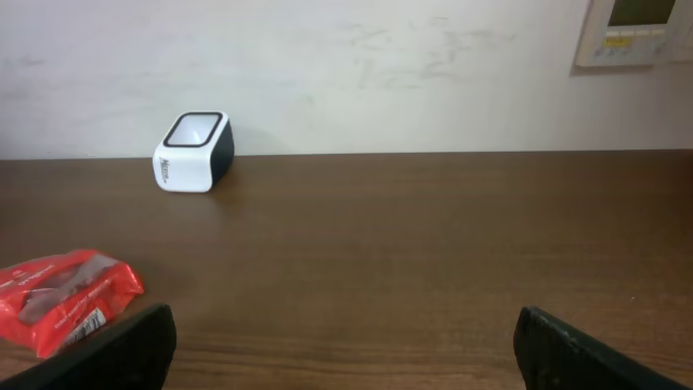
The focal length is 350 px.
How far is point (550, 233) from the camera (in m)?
0.409
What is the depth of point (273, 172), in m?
0.577
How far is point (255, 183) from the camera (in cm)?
54.4
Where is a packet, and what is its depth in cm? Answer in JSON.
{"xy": [65, 298], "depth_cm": 28.5}
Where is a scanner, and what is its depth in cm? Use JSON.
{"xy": [195, 152], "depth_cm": 50.5}
